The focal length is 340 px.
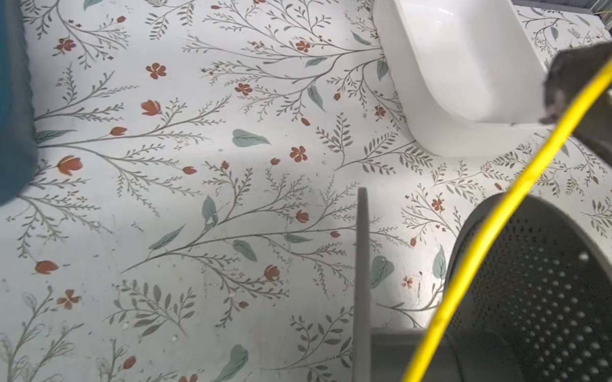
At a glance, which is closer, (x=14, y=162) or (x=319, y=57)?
(x=14, y=162)

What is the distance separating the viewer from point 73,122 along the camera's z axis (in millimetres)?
309

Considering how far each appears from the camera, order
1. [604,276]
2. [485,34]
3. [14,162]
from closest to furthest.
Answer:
[604,276] < [14,162] < [485,34]

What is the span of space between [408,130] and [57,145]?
11.99 inches

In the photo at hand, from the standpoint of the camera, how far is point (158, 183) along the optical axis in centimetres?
29.5

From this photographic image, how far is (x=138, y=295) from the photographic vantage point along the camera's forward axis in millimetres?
252

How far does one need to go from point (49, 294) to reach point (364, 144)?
267 mm

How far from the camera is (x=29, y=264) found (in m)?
0.253

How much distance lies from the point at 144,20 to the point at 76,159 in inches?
6.00

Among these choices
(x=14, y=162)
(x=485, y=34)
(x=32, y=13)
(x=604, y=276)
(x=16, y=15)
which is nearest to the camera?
(x=604, y=276)

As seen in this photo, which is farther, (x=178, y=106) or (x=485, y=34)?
(x=485, y=34)

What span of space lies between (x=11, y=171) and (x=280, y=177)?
173mm

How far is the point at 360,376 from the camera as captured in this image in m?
0.070

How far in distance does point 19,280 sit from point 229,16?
0.289 m

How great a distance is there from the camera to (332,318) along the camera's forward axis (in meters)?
0.261

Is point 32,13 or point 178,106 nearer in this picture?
point 178,106

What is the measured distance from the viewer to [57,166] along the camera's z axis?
0.289m

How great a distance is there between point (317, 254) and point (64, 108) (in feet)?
0.739

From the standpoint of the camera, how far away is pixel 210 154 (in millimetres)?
315

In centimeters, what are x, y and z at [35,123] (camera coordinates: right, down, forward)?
(-19.9, -4.4, 30.4)

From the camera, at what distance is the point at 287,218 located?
11.68 inches

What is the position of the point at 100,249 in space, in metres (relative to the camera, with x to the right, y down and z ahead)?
(-0.140, 0.040, 0.264)

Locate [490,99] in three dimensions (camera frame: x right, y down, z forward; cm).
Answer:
(23.1, -10.6, 41.3)
